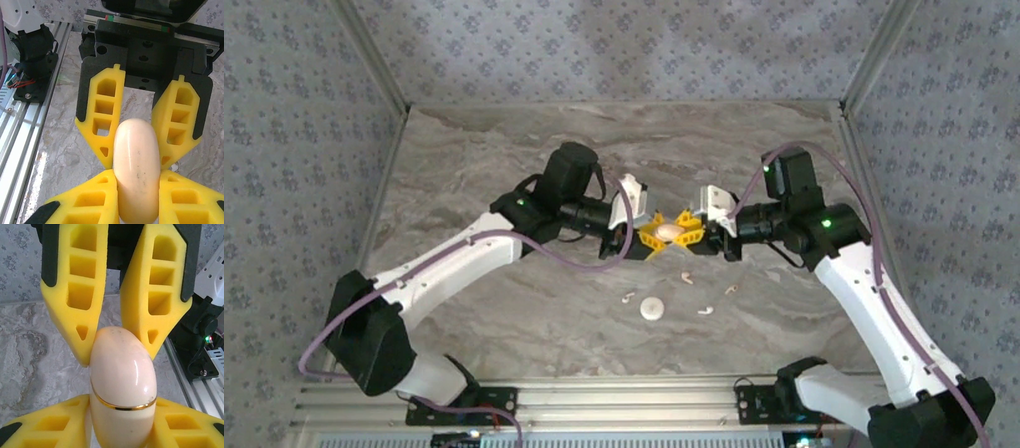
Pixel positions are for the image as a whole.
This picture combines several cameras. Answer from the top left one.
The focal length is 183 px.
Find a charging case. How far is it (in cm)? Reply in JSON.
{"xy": [134, 154], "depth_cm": 8.0}
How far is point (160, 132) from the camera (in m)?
0.110
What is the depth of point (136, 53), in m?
0.120
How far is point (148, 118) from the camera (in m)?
0.476
